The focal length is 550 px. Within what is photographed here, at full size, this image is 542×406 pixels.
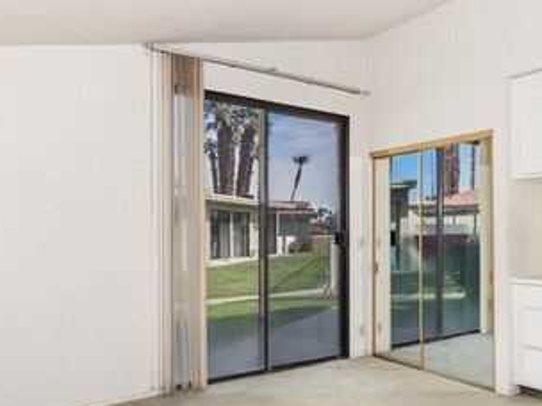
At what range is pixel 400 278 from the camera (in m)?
5.05

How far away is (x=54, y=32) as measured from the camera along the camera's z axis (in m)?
3.55

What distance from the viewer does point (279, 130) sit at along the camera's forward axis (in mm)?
4925

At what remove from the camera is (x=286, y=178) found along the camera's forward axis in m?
4.94

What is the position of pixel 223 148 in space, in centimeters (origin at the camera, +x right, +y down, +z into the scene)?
(-37, -44, 464)

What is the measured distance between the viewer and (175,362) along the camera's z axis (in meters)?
4.19

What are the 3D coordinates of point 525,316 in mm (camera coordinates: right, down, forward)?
(1851, 825, 3780)

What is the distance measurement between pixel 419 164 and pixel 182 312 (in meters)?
2.38

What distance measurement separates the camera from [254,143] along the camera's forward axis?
4.76m

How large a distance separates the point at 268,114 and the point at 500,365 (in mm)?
2792

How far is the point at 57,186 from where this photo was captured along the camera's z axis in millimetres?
3836

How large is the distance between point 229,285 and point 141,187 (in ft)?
3.62

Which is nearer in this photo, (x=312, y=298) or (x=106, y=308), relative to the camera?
(x=106, y=308)

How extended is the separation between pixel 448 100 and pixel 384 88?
849mm

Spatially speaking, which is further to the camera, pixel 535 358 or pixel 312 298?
pixel 312 298

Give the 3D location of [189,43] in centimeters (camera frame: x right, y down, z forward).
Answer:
(-60, -122, 439)

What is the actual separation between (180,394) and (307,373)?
1109 millimetres

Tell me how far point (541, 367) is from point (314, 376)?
1791 millimetres

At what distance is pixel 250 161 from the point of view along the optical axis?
15.6 feet

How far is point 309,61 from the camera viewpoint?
16.6ft
